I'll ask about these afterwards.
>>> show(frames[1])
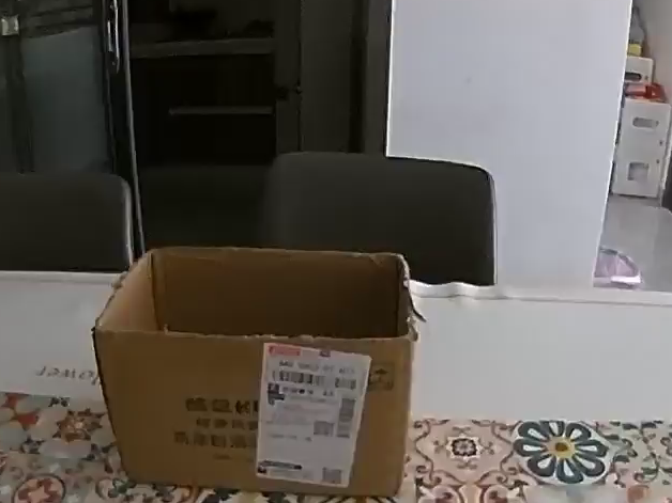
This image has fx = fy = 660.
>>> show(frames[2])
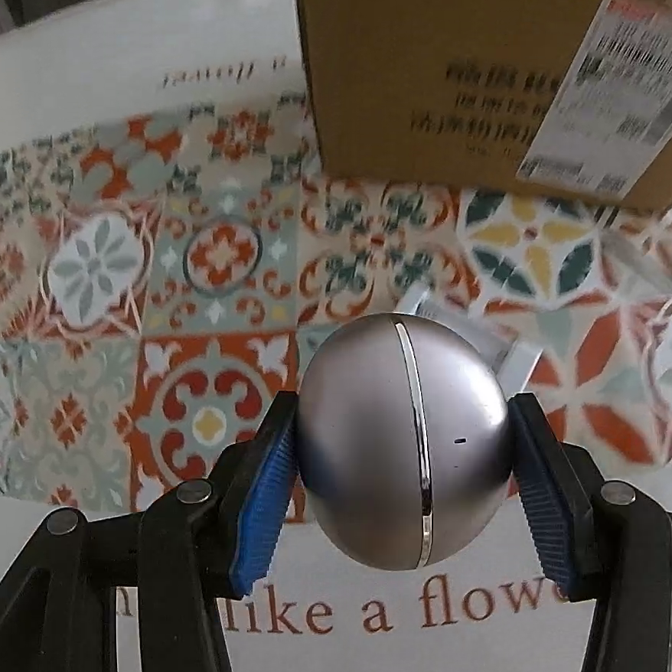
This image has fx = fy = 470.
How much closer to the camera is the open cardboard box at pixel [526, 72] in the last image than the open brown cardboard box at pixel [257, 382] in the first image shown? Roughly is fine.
27 cm
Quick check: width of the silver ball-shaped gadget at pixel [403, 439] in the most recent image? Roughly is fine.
~5 cm
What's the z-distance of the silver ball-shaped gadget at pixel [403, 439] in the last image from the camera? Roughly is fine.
~10 cm
